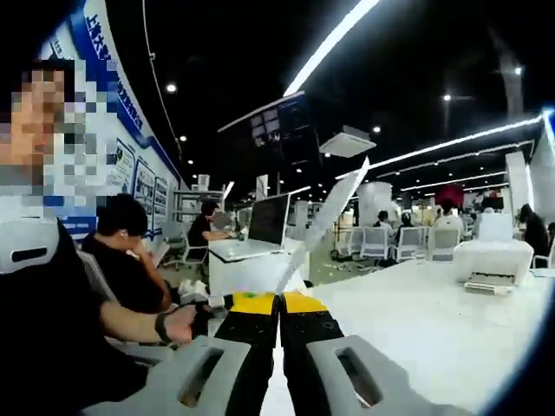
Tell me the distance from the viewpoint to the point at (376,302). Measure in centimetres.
~47 centimetres

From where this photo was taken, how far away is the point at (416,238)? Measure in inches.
~87 inches

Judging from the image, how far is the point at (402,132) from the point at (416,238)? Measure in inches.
~83 inches

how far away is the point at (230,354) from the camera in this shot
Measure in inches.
~2 inches

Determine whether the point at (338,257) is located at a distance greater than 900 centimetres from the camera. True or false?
false

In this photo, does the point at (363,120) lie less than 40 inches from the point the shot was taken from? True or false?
false

